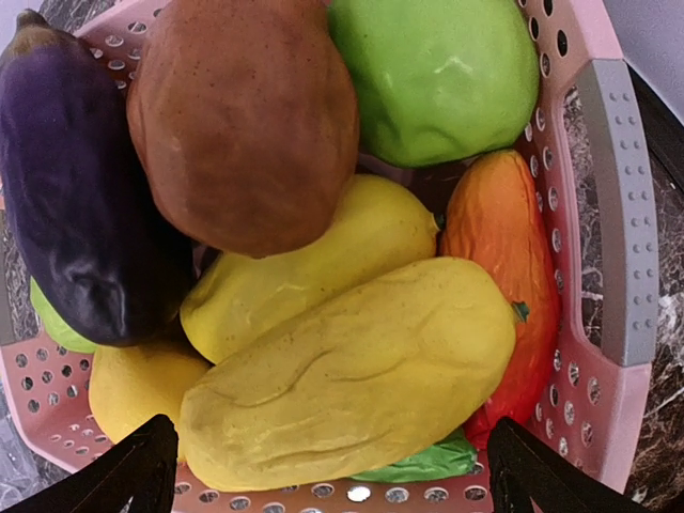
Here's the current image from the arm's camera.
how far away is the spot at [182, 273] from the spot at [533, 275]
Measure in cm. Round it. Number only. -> 13
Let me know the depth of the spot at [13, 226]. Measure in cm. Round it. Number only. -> 10
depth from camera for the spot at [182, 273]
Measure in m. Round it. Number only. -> 0.14
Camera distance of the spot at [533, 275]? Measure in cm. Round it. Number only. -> 10
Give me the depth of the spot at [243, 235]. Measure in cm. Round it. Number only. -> 9
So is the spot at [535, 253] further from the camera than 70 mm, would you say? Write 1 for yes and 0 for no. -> 1
